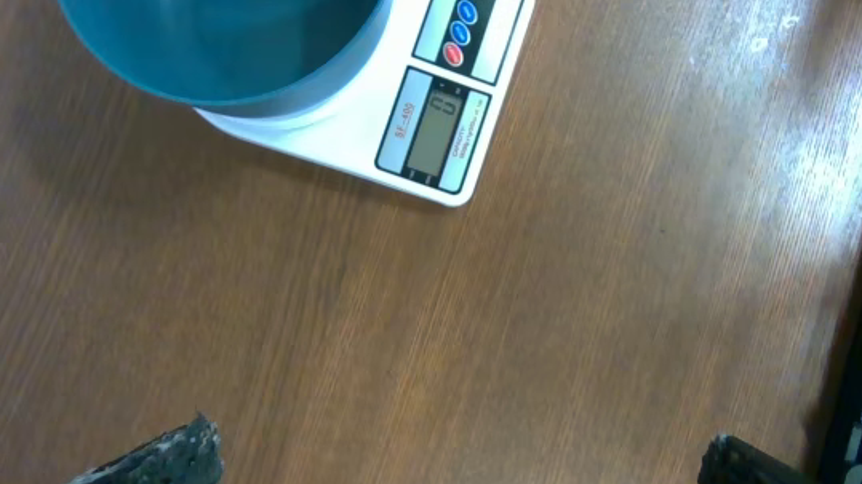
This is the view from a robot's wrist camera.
Centering the claw on the scale at 400,128 means moving it 0.042 metres left and 0.013 metres up.
The scale at 400,128 lies ahead of the gripper tips, along the gripper axis, by 0.256 metres.
